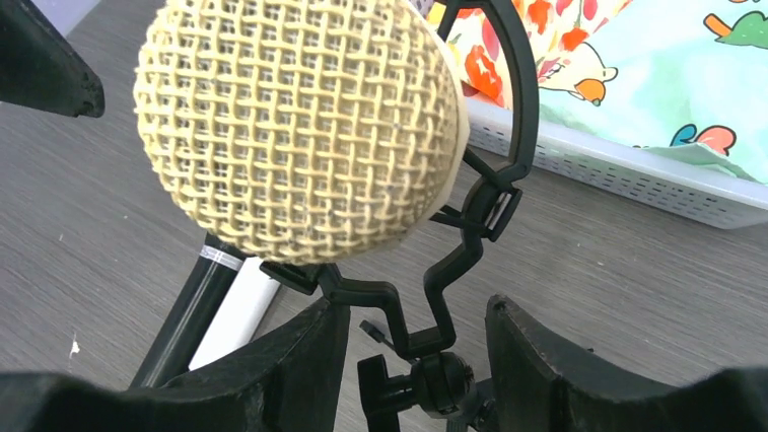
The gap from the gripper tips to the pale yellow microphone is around 84 mm.
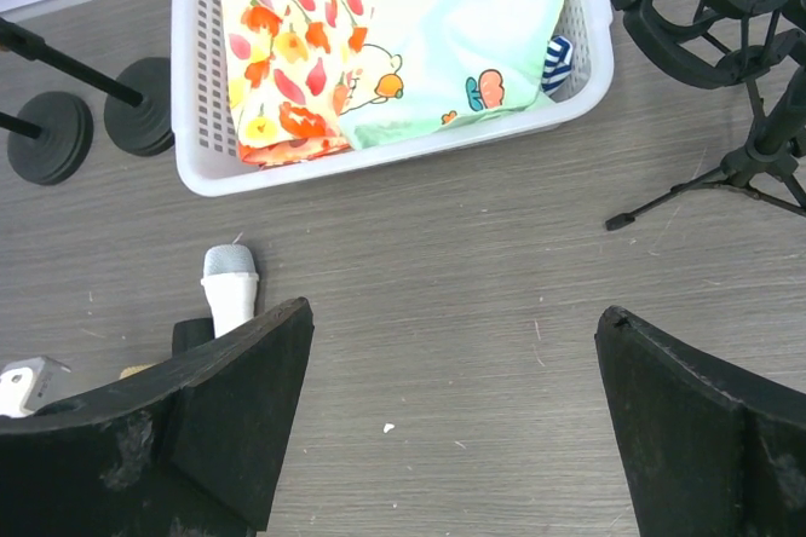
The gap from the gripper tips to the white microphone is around 374 mm.
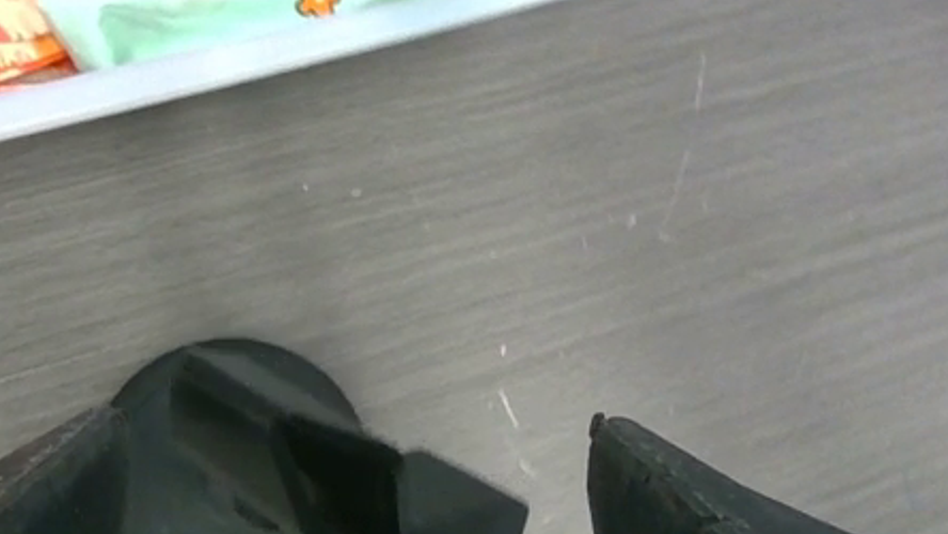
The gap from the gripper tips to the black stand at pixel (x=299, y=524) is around 18 mm.
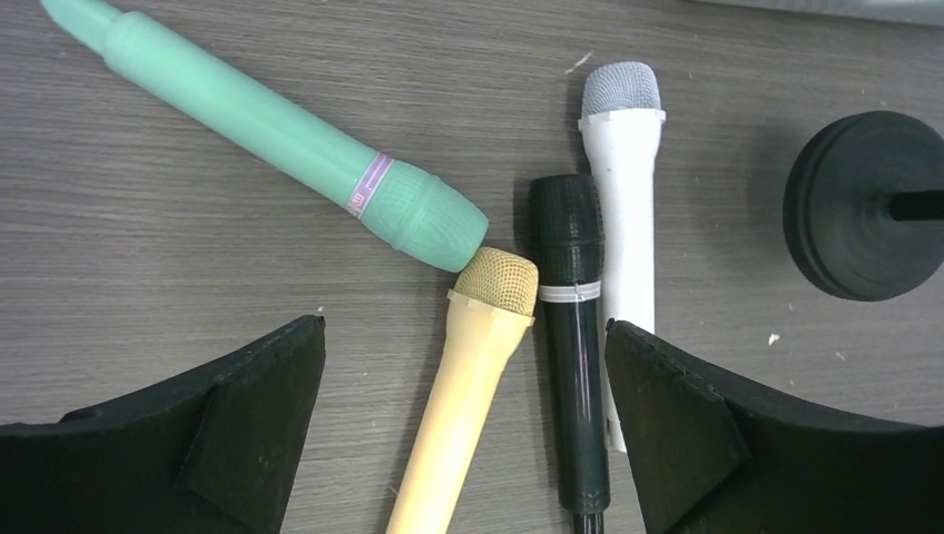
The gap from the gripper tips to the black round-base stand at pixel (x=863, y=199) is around 253 mm.
